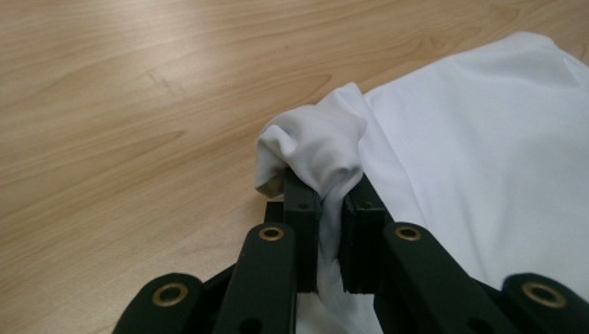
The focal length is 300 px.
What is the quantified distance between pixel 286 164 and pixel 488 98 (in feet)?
0.588

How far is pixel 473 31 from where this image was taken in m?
0.254

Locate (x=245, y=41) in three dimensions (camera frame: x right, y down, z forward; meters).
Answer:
(-0.033, -0.084, 0.201)

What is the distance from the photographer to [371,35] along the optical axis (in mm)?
227

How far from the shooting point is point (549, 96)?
0.214m

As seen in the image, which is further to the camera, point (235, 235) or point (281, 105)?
point (281, 105)

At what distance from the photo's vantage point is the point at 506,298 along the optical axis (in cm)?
5.7

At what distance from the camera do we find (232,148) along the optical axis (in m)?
0.155

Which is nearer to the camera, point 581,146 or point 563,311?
point 563,311

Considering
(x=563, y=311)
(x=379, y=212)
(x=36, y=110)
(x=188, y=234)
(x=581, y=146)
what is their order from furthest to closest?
(x=581, y=146), (x=36, y=110), (x=188, y=234), (x=379, y=212), (x=563, y=311)

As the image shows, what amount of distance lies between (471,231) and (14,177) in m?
0.213

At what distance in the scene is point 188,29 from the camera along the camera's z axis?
0.650 feet

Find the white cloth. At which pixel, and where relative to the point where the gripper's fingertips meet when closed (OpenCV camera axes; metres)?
(327, 149), offset (0.000, -0.013, -0.025)

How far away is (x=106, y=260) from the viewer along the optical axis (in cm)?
11.8

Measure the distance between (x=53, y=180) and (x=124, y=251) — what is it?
0.048 meters

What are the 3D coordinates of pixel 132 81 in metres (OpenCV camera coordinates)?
(-0.091, -0.048, 0.168)

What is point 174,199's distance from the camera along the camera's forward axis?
0.136 m

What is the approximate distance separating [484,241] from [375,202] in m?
0.102
